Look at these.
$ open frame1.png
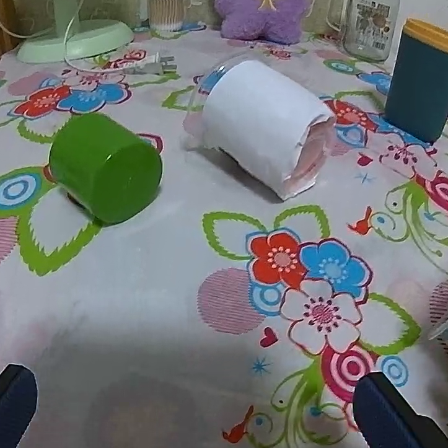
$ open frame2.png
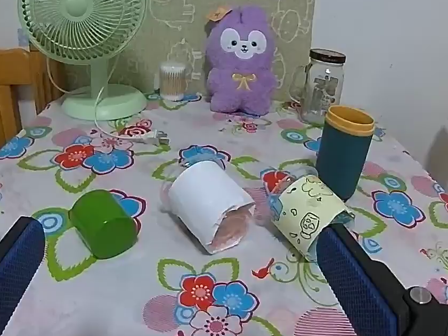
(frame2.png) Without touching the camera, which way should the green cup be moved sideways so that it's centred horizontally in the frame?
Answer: left
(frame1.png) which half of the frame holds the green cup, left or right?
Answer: left
